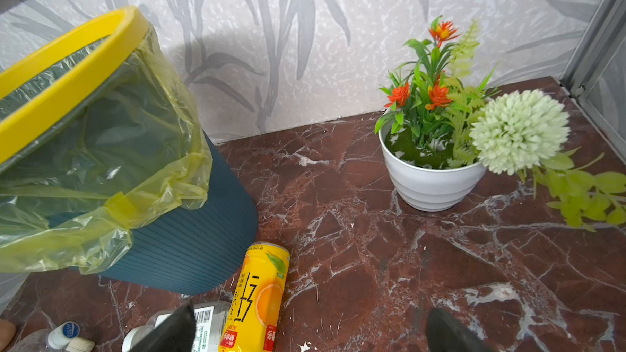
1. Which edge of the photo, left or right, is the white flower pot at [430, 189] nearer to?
right
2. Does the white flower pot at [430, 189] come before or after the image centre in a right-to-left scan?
before
